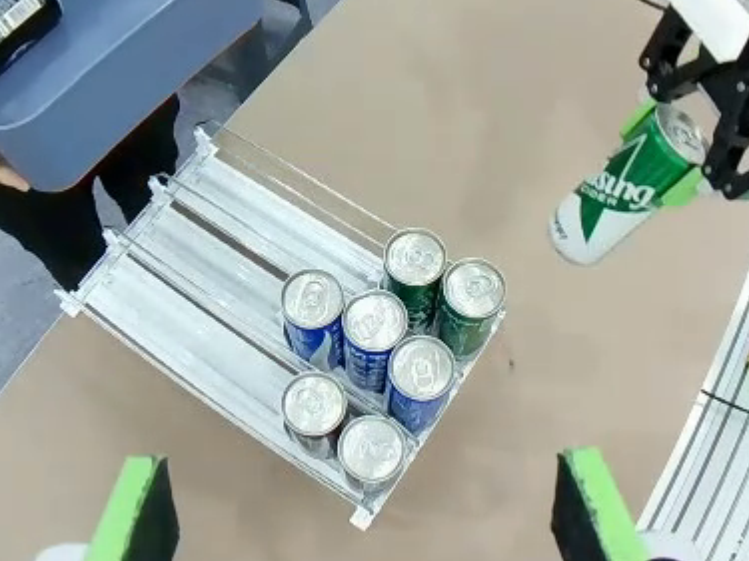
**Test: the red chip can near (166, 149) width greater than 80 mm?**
I can't answer that: there isn't a red chip can in the photo.

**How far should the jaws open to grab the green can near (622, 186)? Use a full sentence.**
The breadth of the green can near (622, 186) is about 46 mm.

